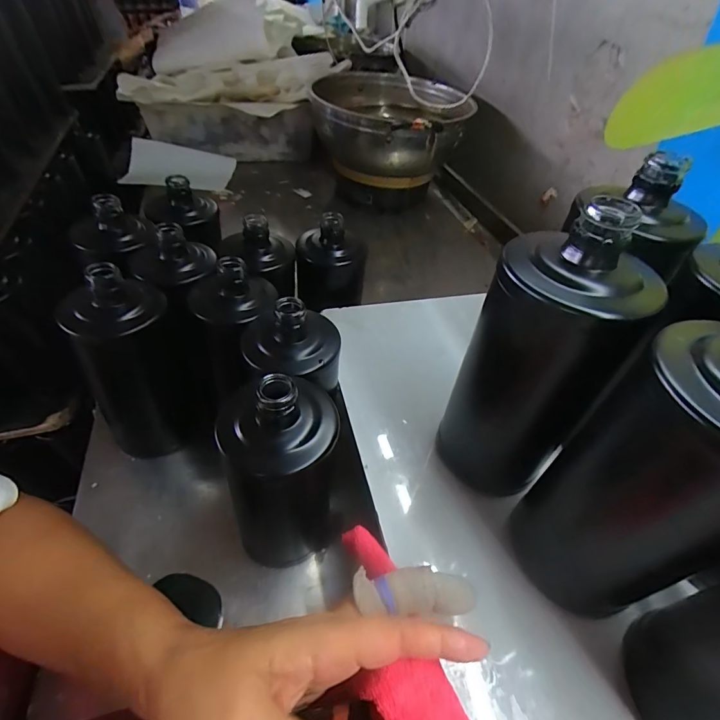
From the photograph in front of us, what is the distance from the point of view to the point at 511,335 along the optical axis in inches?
8.79

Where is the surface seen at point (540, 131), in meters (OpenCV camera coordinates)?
(0.309, -0.390, 0.673)

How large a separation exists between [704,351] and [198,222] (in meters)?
0.460

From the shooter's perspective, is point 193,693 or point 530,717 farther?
point 530,717

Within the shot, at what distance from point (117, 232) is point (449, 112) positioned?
63.9 centimetres

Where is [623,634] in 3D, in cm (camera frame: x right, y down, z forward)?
(15.6, 16.2, 23.3)

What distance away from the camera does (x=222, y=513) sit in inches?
14.88

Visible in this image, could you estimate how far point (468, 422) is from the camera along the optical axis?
0.286m

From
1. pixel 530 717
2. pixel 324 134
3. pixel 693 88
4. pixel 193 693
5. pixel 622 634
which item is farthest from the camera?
pixel 324 134

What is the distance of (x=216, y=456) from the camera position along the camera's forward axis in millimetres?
419

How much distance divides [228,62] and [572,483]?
3.427 ft

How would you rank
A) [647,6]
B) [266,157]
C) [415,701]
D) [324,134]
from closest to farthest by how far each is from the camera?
1. [415,701]
2. [647,6]
3. [324,134]
4. [266,157]

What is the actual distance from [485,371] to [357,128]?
0.611 m

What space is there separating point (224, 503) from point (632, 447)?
345 millimetres

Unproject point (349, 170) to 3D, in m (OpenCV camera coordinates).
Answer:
(-0.022, -0.401, 0.835)

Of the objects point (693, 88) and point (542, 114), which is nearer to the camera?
point (693, 88)

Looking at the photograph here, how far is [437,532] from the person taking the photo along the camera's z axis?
10.59 inches

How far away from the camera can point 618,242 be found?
185mm

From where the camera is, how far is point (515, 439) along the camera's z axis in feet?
0.857

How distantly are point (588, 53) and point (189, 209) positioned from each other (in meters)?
0.592

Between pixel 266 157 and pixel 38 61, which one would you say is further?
pixel 266 157

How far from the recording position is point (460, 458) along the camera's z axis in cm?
29.9

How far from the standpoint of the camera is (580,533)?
0.218 metres
